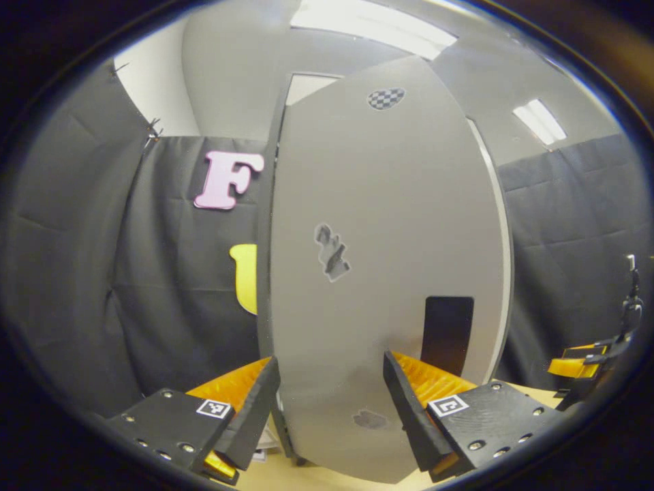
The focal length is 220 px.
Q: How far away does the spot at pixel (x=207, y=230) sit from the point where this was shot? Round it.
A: 78cm
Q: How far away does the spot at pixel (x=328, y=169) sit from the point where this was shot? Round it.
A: 24cm
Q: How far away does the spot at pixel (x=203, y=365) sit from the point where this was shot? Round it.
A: 63cm
